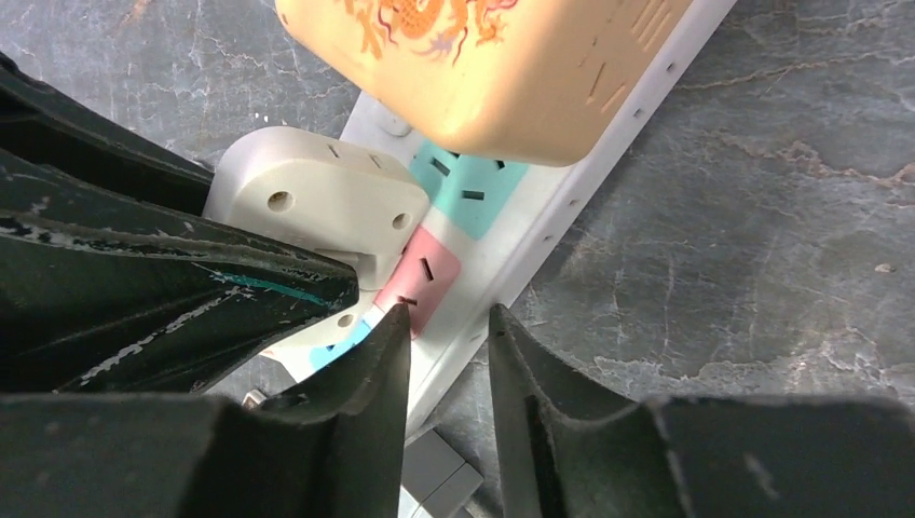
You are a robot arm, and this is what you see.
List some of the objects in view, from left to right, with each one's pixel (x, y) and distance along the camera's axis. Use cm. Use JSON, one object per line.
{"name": "white plastic board", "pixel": [495, 268], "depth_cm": 13.4}
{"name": "orange plastic box", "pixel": [530, 81], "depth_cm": 7.0}

